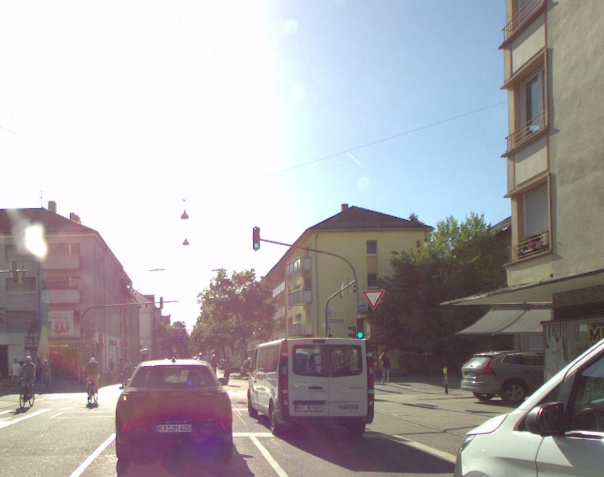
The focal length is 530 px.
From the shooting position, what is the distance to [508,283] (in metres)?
14.9

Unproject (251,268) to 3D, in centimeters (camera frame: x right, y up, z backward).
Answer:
(-554, -308, -5684)

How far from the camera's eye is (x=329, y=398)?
9.98 metres

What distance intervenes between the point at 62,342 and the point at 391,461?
130 feet

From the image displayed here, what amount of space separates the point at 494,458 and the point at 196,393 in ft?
15.2

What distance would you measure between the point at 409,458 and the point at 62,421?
8317mm

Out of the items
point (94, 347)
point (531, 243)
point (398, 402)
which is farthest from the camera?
point (94, 347)

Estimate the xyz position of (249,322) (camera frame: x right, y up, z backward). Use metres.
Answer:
(-5.22, -7.89, -51.31)

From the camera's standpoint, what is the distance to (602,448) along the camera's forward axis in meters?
2.79

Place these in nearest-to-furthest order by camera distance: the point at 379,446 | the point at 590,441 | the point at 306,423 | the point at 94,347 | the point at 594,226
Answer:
1. the point at 590,441
2. the point at 379,446
3. the point at 306,423
4. the point at 594,226
5. the point at 94,347

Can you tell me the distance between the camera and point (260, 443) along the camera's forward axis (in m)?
8.95

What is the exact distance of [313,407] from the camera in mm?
9962

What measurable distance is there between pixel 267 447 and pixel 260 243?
41.7 ft

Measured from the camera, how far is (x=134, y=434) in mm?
6791

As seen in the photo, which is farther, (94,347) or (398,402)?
(94,347)

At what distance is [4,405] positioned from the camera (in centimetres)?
1651

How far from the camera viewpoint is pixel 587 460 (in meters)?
2.85

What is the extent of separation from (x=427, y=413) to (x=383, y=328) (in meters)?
27.6

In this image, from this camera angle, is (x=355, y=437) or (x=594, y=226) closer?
(x=355, y=437)

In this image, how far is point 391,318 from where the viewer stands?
47136mm

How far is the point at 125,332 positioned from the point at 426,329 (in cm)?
3866

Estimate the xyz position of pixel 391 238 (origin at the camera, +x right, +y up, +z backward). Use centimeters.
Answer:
(696, -26, -4864)
